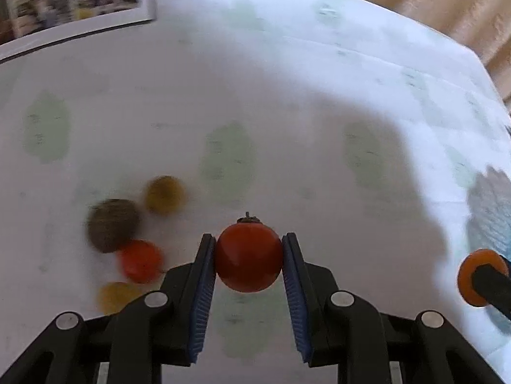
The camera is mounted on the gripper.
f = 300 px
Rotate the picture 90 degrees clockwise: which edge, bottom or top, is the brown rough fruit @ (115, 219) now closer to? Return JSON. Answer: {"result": "top"}
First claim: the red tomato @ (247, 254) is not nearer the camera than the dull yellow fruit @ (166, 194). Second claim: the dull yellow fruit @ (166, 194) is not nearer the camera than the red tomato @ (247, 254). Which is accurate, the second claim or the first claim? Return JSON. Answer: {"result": "the second claim"}
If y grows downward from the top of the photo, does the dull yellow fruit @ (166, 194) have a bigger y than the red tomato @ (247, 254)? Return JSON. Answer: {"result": "no"}
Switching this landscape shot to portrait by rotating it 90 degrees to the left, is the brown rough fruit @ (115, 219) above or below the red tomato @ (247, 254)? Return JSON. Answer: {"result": "below"}
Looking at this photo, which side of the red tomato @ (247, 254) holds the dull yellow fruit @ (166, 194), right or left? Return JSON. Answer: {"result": "left"}
